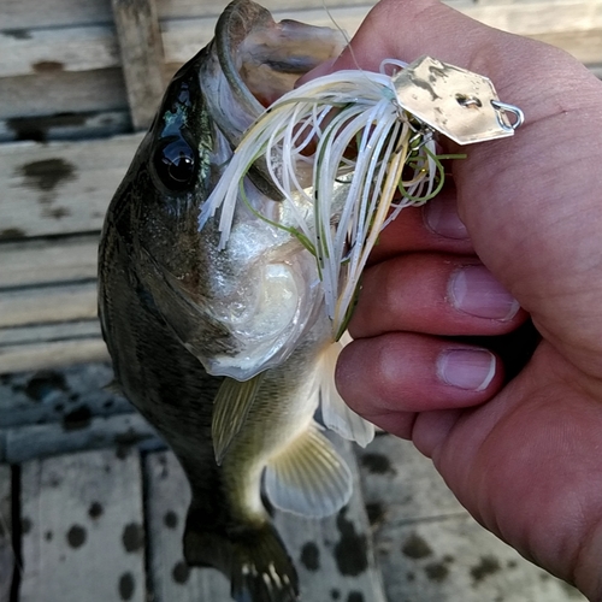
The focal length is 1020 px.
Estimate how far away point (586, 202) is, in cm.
20.6
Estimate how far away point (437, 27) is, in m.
0.21
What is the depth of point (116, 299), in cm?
27.4
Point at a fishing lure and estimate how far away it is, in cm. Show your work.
Location: (358, 158)
Endpoints: (220, 247), (488, 78)
Size in the image = √((488 − 220)² + (247 − 78)²) = 317 px
Real size ≈ 6.2 cm
Depth = focal length × real size ÷ size in the image = 1020 × 6.2 ÷ 317 = 19.9 cm
